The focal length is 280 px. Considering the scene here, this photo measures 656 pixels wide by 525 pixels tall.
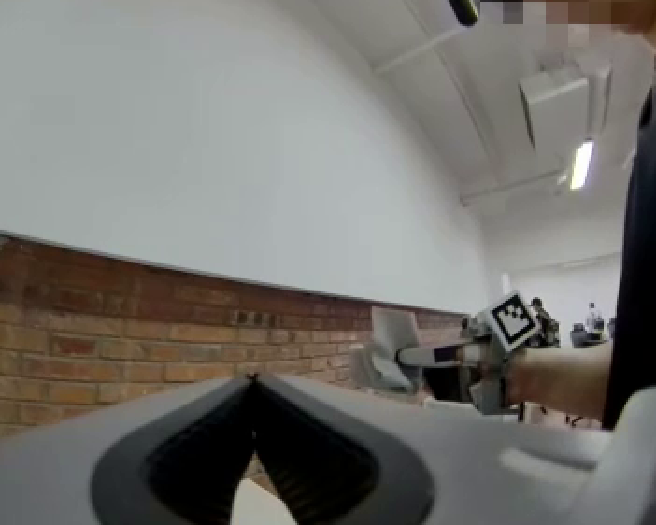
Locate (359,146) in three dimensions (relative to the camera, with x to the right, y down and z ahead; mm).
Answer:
(177, -574, 1390)

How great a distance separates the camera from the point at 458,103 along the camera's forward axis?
89.70 inches

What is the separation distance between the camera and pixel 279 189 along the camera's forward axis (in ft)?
2.870

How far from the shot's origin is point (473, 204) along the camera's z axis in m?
4.008

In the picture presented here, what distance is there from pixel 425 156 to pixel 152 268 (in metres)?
2.353

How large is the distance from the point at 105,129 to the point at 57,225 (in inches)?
9.62

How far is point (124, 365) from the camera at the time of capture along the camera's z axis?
22.05 inches

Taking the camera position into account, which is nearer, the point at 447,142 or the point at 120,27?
the point at 120,27

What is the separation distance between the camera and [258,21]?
0.918 meters

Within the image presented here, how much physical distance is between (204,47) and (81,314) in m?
0.869

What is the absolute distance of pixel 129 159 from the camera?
0.491m

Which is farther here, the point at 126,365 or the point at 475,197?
the point at 475,197

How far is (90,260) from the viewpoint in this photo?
1.700 ft

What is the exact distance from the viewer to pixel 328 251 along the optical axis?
1039 mm

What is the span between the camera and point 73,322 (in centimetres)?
47.3

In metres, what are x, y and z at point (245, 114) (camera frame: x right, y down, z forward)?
(-0.237, -0.468, 0.792)

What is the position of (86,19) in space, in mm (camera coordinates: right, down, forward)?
(-546, -620, 383)

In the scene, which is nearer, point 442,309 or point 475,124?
point 442,309

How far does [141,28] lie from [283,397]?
0.930 meters

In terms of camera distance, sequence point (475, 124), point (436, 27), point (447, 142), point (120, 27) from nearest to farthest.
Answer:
point (120, 27), point (436, 27), point (475, 124), point (447, 142)

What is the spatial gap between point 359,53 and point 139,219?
1907 millimetres

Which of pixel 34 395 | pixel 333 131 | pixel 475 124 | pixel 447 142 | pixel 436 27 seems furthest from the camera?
pixel 447 142

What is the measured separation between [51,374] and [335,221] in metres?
1.027
